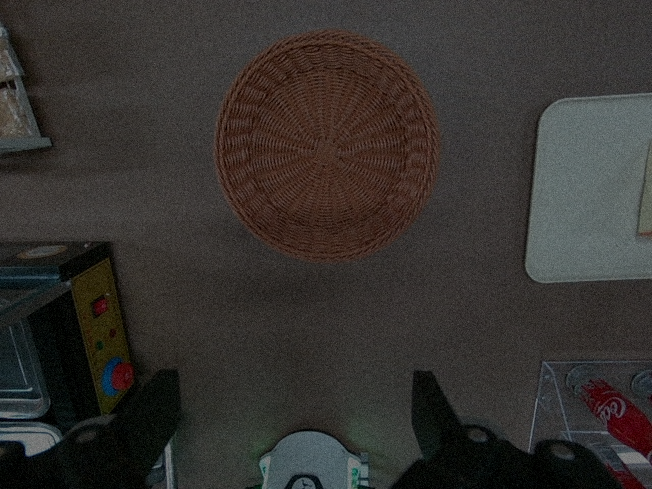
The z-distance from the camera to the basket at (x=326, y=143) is 550 millimetres.
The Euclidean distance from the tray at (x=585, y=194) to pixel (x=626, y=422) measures 315 millimetres.
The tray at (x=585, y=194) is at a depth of 566 millimetres.
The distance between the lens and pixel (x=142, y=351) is 684 millimetres.
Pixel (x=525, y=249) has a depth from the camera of 597 millimetres.
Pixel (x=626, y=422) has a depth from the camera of 527 millimetres.
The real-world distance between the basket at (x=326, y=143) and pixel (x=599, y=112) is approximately 372 millimetres.
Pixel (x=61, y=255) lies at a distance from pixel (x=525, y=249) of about 675 millimetres.
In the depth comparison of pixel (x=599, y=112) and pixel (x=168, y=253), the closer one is pixel (x=599, y=112).
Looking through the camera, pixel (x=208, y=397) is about 708 millimetres away.
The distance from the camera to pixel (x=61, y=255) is 552 millimetres.
